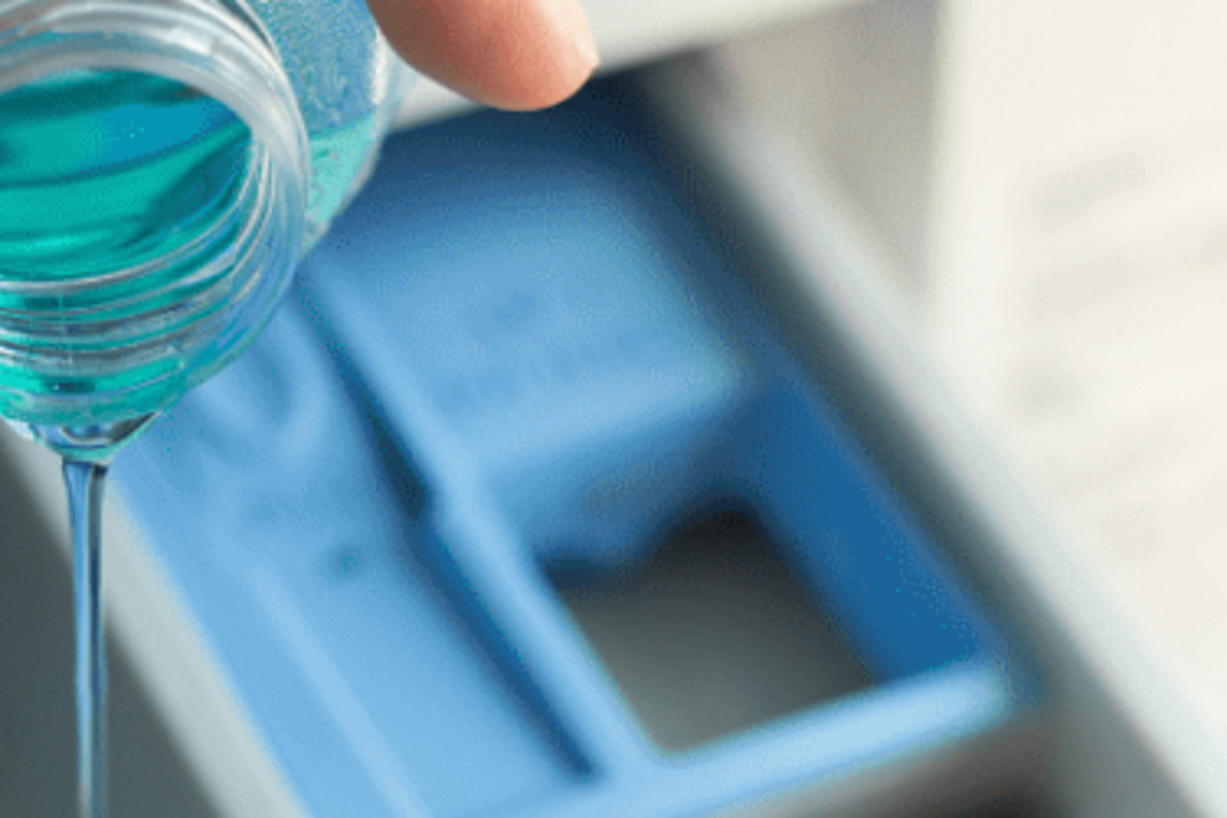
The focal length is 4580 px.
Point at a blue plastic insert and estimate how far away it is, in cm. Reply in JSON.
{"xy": [508, 492], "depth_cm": 40.5}
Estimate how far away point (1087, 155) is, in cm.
41.6
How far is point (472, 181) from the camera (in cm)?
42.4
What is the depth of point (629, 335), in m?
0.409
